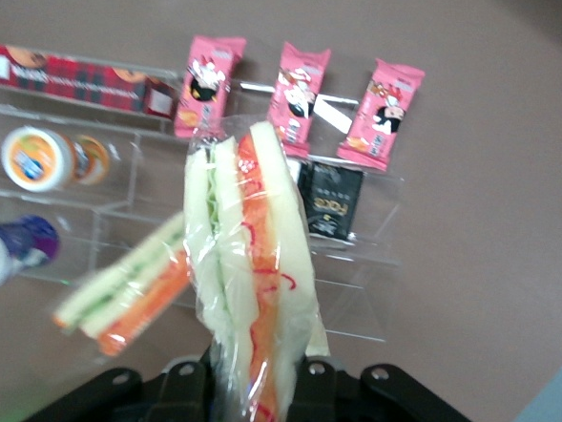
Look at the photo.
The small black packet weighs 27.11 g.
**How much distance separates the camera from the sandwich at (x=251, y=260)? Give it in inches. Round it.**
About 6 in.

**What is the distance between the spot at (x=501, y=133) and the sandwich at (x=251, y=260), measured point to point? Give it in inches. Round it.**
About 18 in.

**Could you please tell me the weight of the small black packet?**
27.11 g

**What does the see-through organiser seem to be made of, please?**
Clear plastic

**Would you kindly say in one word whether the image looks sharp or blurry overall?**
Blurry

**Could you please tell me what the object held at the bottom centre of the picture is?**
A wrapped sandwich

